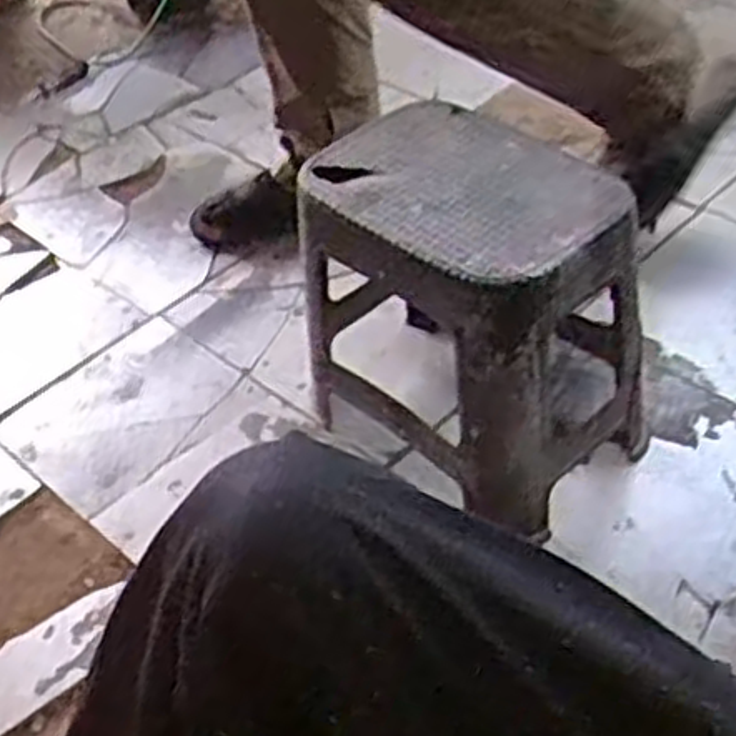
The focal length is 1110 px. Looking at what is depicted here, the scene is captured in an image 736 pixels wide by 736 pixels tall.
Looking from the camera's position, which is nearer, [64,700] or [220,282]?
[64,700]

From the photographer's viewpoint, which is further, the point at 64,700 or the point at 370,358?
the point at 370,358

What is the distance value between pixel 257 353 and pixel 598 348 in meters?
0.387

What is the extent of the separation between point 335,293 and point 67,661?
0.484 metres

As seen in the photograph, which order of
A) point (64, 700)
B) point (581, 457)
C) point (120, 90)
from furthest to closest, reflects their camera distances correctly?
1. point (120, 90)
2. point (581, 457)
3. point (64, 700)

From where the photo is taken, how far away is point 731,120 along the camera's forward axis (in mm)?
1388

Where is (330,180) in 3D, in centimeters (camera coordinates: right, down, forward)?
(-3.4, -16.8, 100.5)

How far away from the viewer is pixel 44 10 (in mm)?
2007

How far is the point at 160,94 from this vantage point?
71.19 inches

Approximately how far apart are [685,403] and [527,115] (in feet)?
1.971

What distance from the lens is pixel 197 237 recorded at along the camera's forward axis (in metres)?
1.414

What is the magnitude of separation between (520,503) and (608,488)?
0.092m

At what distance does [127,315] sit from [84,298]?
84 millimetres

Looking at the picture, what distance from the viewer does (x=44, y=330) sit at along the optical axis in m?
1.378

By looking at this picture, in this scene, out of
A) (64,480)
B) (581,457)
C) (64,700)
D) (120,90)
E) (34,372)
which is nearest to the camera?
(64,700)

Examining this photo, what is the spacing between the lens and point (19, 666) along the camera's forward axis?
1.000m

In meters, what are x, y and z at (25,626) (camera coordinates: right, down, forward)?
(-0.333, 0.252, 1.066)

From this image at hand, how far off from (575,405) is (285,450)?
2.256ft

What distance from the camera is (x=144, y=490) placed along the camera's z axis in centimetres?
115.0

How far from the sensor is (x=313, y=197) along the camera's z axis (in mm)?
988

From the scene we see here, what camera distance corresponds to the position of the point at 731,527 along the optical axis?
1.036 meters

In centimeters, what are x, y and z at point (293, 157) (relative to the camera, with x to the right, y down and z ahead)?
(-9.4, -26.7, 142.1)
